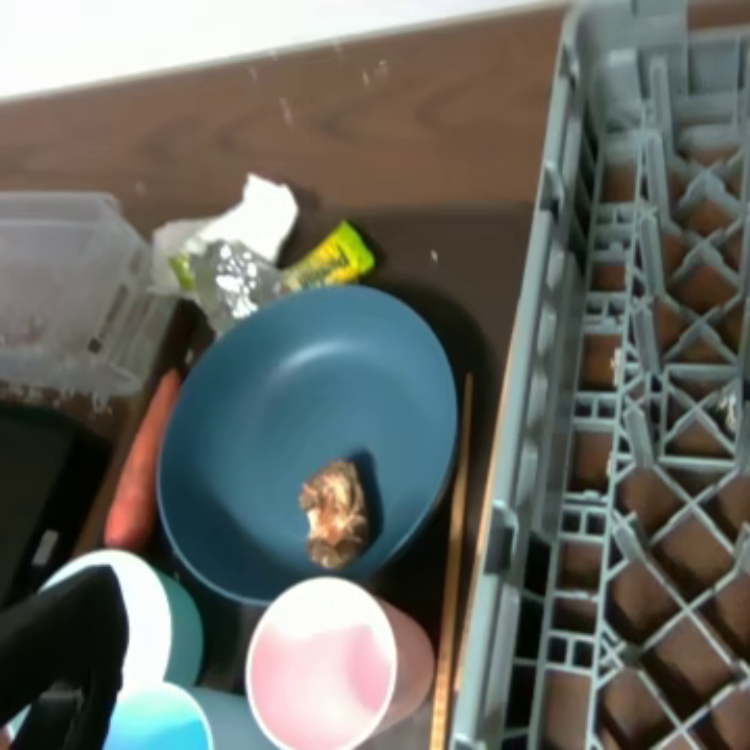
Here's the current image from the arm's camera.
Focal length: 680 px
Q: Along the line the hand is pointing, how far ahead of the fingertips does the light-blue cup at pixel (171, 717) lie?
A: 6.5 in
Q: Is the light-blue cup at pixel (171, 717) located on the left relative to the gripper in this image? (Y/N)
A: Y
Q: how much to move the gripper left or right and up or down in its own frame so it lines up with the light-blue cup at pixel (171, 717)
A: left: 6.1 in, then down: 9.1 in
